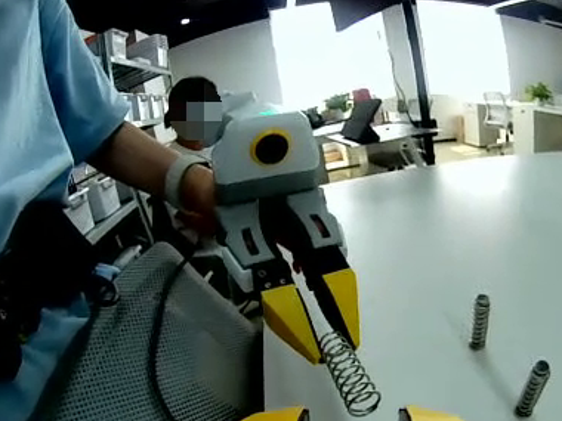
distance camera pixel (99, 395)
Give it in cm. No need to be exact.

About 17 cm.

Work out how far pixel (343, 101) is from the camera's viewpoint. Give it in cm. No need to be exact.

363 cm.

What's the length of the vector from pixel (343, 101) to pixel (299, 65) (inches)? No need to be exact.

Estimated: 40 in.

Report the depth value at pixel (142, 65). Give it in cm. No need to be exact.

I'd say 263 cm.

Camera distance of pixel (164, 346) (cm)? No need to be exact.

It's roughly 25 cm from the lens.

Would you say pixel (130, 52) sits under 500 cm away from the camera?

Yes

